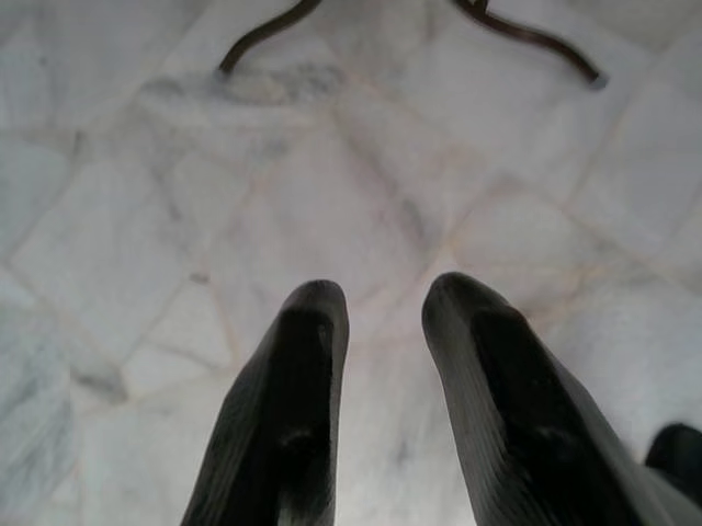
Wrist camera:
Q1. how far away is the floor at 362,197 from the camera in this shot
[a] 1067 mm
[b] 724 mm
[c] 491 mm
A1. b

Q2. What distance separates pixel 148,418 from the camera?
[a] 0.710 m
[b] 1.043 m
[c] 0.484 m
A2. a

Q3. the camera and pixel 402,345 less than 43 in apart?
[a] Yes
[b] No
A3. a

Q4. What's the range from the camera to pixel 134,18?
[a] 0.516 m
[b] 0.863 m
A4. b

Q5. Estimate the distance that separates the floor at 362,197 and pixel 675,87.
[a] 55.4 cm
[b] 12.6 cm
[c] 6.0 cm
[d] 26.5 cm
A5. a

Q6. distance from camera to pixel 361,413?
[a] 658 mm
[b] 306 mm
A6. a

